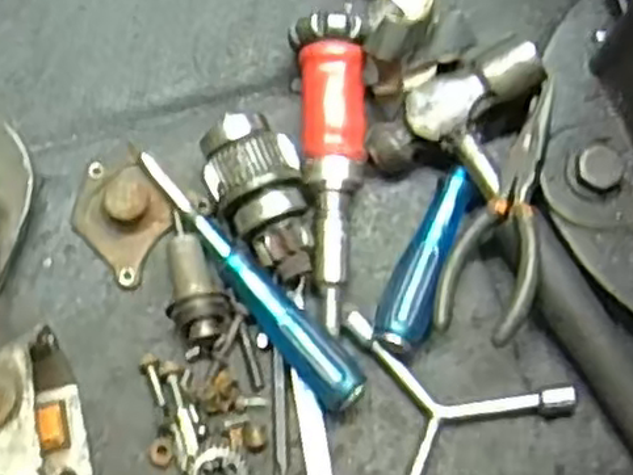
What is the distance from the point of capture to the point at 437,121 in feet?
1.600

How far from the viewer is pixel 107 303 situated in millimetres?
498

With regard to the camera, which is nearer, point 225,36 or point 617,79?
point 617,79

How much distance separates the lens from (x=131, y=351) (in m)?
0.494

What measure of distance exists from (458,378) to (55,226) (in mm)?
250

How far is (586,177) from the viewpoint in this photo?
473mm

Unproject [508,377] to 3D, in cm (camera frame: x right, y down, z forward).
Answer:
(10.7, 7.8, 49.1)

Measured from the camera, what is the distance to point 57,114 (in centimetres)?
52.4

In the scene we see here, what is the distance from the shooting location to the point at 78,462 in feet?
1.152

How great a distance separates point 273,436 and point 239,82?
8.52 inches

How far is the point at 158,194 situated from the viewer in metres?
0.505

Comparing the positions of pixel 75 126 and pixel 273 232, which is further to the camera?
pixel 75 126

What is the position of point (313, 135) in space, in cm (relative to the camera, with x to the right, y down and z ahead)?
(-0.2, -5.8, 49.0)

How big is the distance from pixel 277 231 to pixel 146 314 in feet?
0.308

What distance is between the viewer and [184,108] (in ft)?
1.742

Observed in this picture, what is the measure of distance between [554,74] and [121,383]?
12.09 inches

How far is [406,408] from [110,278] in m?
0.185

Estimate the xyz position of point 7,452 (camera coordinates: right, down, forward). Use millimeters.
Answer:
(-106, 74, 295)

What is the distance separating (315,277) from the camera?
1.597 ft

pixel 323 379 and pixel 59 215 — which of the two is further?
pixel 59 215

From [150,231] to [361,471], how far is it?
0.592 ft
